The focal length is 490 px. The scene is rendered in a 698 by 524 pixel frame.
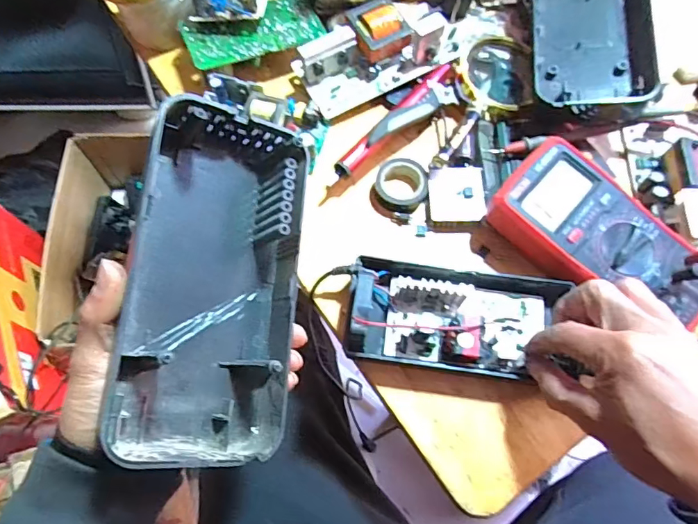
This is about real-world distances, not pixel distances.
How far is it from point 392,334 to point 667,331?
0.188 m

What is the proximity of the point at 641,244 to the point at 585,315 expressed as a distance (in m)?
0.105

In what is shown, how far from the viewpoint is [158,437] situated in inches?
11.29

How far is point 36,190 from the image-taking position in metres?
1.029

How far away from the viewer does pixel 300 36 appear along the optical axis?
488mm

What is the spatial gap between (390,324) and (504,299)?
97mm

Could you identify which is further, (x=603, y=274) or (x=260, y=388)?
(x=603, y=274)

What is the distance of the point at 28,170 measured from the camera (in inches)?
41.07

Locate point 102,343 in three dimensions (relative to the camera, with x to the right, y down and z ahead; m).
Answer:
(-0.139, 0.046, 0.274)

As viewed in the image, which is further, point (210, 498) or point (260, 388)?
point (210, 498)

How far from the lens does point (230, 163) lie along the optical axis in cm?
33.8

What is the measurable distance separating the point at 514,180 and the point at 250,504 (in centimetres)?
36.3

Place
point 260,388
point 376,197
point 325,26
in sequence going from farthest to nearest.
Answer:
point 325,26 → point 376,197 → point 260,388

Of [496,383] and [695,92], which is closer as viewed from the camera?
[496,383]

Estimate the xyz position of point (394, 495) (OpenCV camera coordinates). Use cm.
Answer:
(8.0, 41.4, 86.2)

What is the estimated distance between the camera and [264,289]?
13.27 inches

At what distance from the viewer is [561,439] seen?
38.0 cm

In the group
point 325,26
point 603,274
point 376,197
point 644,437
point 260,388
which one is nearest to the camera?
point 644,437

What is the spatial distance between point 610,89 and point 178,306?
16.39 inches

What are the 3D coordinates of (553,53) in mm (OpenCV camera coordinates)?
(195, -199, 466)

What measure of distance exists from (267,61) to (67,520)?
1.424 feet

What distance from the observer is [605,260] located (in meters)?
0.385

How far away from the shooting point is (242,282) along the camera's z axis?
1.090 ft
